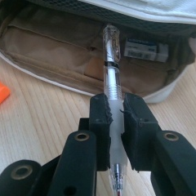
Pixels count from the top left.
Question: Measure longest side of the small white eraser near [145, 47]. In inches, please. Format: JSON
Answer: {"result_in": 1.7}

Question: Looking at the small white eraser near [145, 47], how wide is it? In inches, please. Format: JSON
Answer: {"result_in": 0.7}

